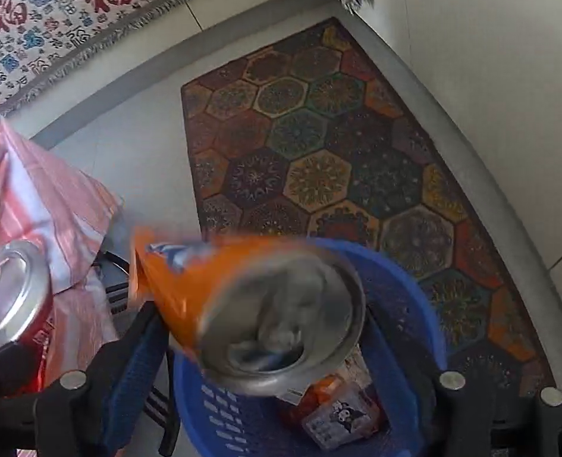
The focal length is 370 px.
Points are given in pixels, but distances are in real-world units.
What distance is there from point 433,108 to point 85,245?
0.67 meters

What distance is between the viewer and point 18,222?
1.141 feet

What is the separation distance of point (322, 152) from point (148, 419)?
592mm

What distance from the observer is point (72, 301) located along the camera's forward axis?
38.6cm

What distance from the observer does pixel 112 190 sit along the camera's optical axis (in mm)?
857

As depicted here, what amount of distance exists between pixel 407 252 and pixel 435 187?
0.13m

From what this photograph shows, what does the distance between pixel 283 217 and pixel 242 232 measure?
3.15 inches

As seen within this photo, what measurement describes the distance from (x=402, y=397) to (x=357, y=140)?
65.7 cm

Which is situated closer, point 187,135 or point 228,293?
point 228,293

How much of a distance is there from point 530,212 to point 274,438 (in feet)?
1.41

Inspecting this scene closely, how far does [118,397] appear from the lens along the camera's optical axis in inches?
2.86

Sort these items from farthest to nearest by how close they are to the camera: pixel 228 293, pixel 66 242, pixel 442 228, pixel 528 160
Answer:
1. pixel 442 228
2. pixel 66 242
3. pixel 528 160
4. pixel 228 293

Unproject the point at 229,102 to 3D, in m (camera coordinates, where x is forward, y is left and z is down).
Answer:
(0.859, 0.124, -0.308)

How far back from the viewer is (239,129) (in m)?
0.80

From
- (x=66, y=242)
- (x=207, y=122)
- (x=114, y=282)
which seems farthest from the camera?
(x=207, y=122)

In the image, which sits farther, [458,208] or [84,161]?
[84,161]

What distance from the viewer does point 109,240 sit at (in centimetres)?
78.6

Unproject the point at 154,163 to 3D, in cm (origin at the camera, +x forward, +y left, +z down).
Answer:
(84.7, 30.4, -15.6)

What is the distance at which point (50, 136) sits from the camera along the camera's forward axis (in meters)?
0.97

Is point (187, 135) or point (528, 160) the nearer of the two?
point (528, 160)

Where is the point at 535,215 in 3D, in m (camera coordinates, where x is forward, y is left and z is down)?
(0.389, -0.326, -0.011)

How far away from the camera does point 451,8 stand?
0.36m

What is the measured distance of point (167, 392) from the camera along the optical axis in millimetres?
560
